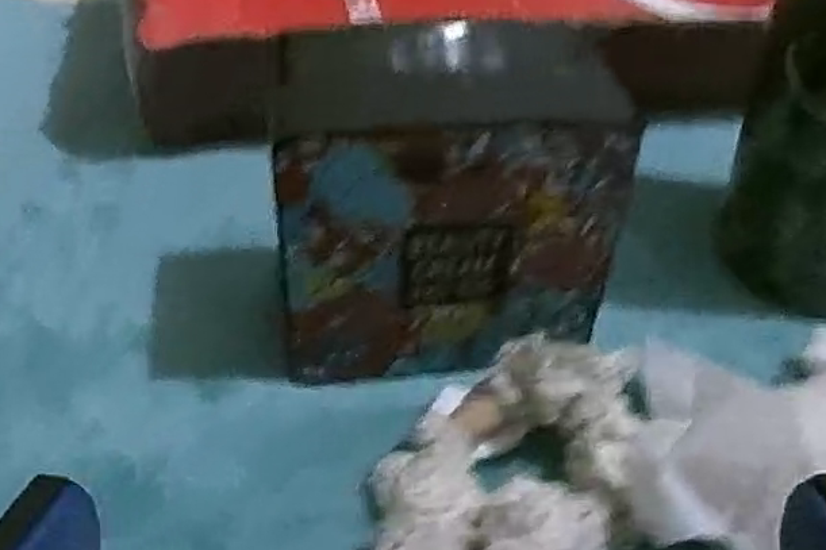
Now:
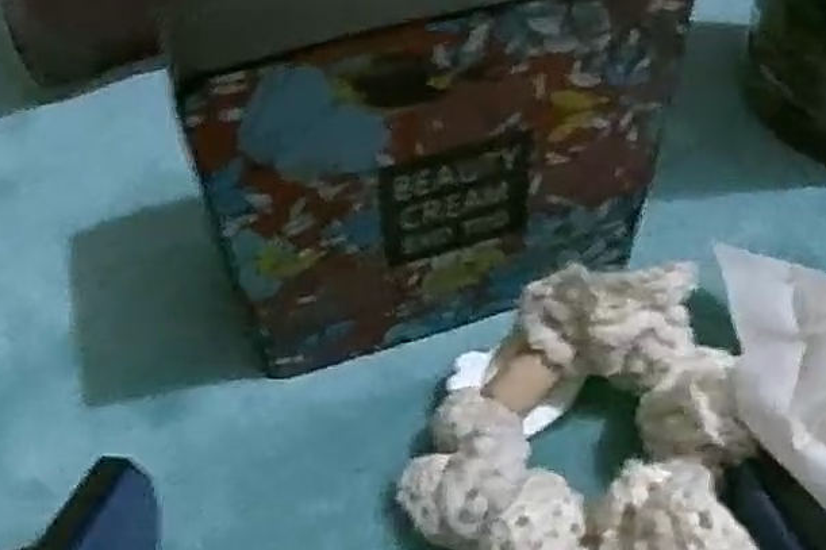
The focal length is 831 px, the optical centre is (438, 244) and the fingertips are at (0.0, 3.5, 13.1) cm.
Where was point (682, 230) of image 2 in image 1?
[637, 328]
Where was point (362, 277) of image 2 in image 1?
[378, 313]
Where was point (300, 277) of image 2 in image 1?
[333, 302]
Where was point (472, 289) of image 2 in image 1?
[461, 341]
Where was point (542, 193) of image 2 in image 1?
[520, 273]
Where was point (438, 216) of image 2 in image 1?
[440, 275]
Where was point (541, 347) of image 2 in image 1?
[497, 390]
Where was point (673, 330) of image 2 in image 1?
[606, 399]
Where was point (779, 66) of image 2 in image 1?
[745, 220]
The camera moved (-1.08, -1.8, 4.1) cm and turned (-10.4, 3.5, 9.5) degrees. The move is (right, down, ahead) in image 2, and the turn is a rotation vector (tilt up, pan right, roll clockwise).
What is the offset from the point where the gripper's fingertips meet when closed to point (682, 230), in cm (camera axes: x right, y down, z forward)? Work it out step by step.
Match in image 1: (637, 328)
Lens distortion: small
Without the rotation = (637, 328) rotated by (10.4, -3.5, -9.5) degrees = (583, 148)
Shift in x = 583 - 682 = -99 px
Pixels from centre = 583 - 438 = 145 px
Depth = (focal length * move right - pixels from centre * move ahead) / shift = (831 * (-1.08) - 145 * 4.1) / (-99) = (-897.48 - 594.5) / (-99) = -1491.98 / (-99) = 15.1 cm
Right of the camera ≈ 4.6 cm
Down from the camera ≈ -0.3 cm
Offset = (right, down, depth) - fingertips = (4.6, -0.3, 15.1) - (0.0, 3.5, 13.1) = (4.6, -3.8, 2.0) cm
Is that point where the fingertips would close? no
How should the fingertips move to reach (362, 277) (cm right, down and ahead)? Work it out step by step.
Match in image 1: (378, 313)
Lens distortion: small
Without the rotation = (378, 313) rotated by (10.4, -3.5, -9.5) degrees = (327, 176)
Shift in y = 176 - 277 = -101 px
Pixels from centre = 176 - 244 = -68 px
Depth = (focal length * move down - pixels from centre * move ahead) / shift = (831 * (-1.8) - (-68) * 4.1) / (-101) = (-1495.8 - (-278.8)) / (-101) = -1217 / (-101) = 12.0 cm
Right of the camera = (x - centre x) * depth / focal length = (362 - 438) * 12.0 / 831 = -1.1 cm
Down from the camera = (y - centre y) * depth / focal length = (277 - 244) * 12.0 / 831 = 0.5 cm
Offset = (right, down, depth) - fingertips = (-1.1, 0.5, 12.0) - (0.0, 3.5, 13.1) = (-1.1, -3.0, -1.1) cm
Is that point where the fingertips would close? no
